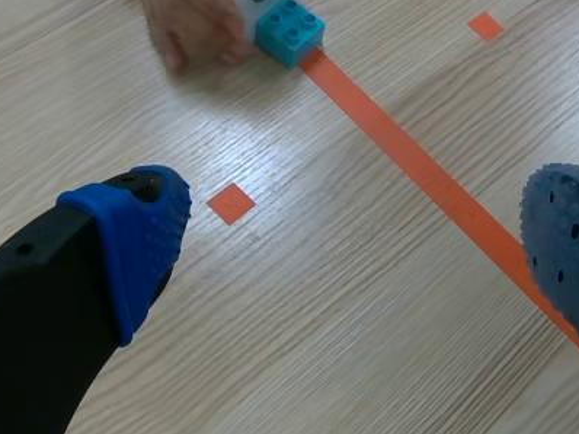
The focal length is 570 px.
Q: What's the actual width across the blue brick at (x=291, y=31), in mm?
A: 36 mm.
